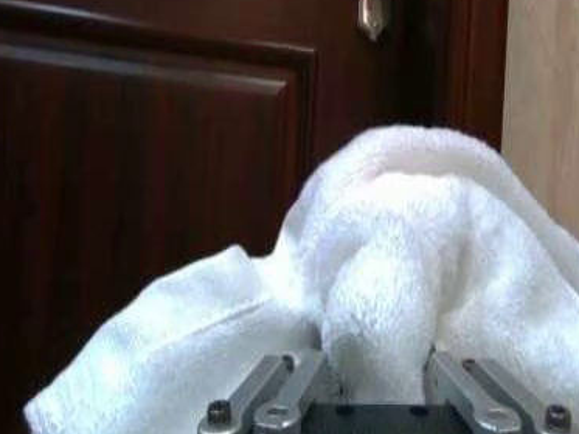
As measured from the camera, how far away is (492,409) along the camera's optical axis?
0.127 metres

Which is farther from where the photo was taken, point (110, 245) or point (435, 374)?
point (110, 245)

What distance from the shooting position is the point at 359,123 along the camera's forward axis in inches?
25.40

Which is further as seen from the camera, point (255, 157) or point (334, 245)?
point (255, 157)

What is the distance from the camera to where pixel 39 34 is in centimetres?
60.7

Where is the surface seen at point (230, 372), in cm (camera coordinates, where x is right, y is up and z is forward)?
(-2.1, -4.2, 18.9)

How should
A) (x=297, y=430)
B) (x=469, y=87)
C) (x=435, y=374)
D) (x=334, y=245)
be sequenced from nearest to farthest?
(x=297, y=430), (x=435, y=374), (x=334, y=245), (x=469, y=87)

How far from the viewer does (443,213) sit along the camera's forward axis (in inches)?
8.11

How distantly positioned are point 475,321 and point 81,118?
1.757 feet

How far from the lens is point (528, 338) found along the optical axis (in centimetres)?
20.5

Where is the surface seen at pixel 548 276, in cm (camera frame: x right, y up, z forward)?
(11.8, -2.0, 21.9)

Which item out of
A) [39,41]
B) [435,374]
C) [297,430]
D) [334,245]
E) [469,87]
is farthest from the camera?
[39,41]

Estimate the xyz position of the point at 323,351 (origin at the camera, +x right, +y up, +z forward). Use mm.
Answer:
(12, -34, 175)

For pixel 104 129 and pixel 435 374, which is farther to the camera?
pixel 104 129

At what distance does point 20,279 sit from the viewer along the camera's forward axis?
622 millimetres

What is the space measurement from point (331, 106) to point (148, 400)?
49.6 cm

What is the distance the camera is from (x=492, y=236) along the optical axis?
216mm

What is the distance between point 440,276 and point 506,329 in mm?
38

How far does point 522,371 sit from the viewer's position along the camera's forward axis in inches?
7.92

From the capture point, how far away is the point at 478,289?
209mm

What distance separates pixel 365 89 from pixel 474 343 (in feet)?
1.555

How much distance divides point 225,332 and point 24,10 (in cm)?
53.9

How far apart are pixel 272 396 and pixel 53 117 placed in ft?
1.798
